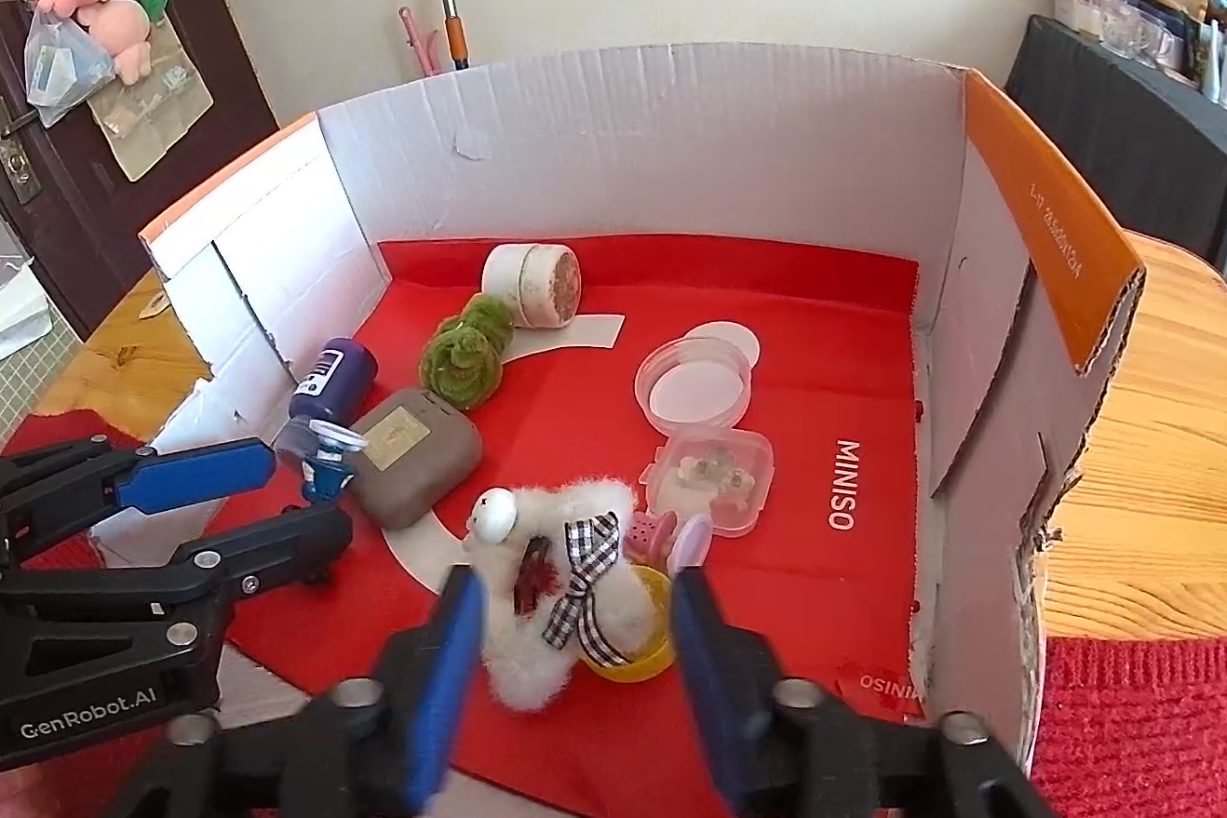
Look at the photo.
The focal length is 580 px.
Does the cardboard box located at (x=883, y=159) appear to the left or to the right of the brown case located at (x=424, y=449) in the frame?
Right.
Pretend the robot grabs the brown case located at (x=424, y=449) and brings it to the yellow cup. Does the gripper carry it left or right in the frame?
Right.
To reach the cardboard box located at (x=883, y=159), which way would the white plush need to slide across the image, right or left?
Right.
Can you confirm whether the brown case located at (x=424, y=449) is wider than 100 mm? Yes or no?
No.
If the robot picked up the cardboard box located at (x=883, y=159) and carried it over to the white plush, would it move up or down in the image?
Down.
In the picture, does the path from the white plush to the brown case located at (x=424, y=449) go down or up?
Up.
